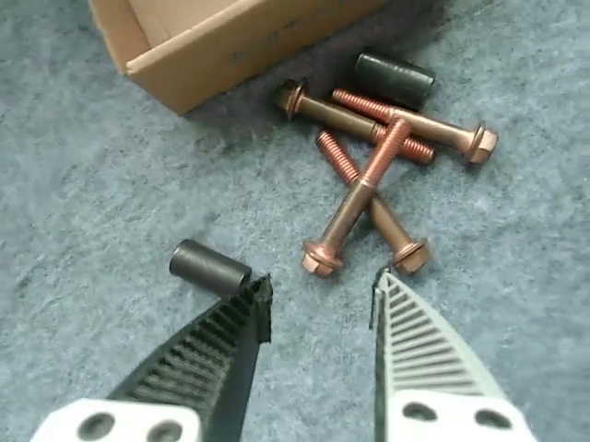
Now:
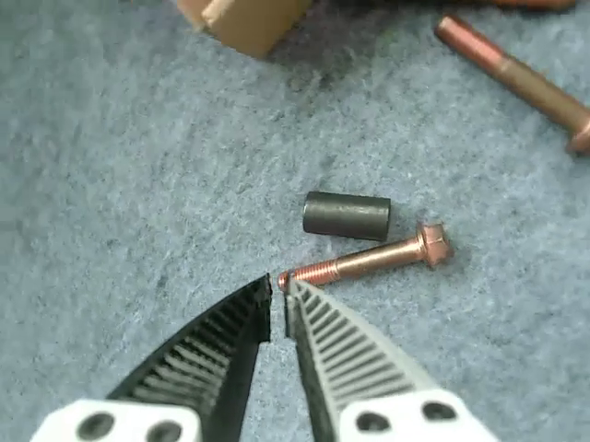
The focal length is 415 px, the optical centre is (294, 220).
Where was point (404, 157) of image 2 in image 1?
[273, 233]
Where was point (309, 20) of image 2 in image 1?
[227, 98]
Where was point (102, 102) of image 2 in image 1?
[32, 105]
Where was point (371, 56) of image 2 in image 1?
[269, 143]
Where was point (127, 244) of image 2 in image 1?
[4, 237]
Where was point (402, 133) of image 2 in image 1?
[277, 213]
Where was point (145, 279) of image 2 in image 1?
[8, 275]
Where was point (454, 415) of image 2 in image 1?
on the gripper
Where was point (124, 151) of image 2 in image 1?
[37, 153]
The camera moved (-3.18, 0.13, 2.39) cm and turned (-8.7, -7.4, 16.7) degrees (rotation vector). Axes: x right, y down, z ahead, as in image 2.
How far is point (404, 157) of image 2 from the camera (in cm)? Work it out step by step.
Match in image 1: (273, 233)
Lens distortion: small
With the camera's turn undone = (273, 233) rotated by (8.7, 7.4, -16.7) degrees = (322, 168)
Parallax in x = 322 - 404 = -82 px
Pixels from centre = 322 - 294 = 28 px
Depth = (focal length · move right - pixels from centre · move ahead) / parallax = (415 · (-3.18) - 28 · 2.39) / (-82) = (-1319.7 - 66.92) / (-82) = -1386.62 / (-82) = 16.9 cm
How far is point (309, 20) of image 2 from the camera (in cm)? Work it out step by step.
Match in image 1: (227, 98)
Lens distortion: small
With the camera's turn undone = (227, 98) rotated by (8.7, 7.4, -16.7) degrees = (236, 48)
Parallax in x = 236 - 309 = -73 px
Pixels from centre = 236 - 294 = -58 px
Depth = (focal length · move right - pixels from centre · move ahead) / parallax = (415 · (-3.18) - (-58) · 2.39) / (-73) = (-1319.7 - (-138.62)) / (-73) = -1181.08 / (-73) = 16.2 cm
